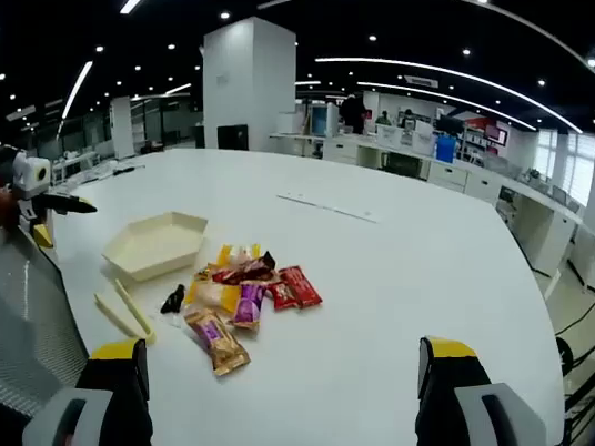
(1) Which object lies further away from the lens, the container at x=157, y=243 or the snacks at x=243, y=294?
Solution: the container
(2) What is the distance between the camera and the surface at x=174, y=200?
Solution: 63.8 centimetres
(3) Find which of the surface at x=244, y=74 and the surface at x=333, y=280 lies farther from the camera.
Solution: the surface at x=244, y=74
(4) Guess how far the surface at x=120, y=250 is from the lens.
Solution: 35.8 centimetres
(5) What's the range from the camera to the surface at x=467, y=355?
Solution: 6.7 centimetres
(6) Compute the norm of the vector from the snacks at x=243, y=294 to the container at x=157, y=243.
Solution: 24.3 centimetres
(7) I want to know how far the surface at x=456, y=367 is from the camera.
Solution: 6.2 centimetres
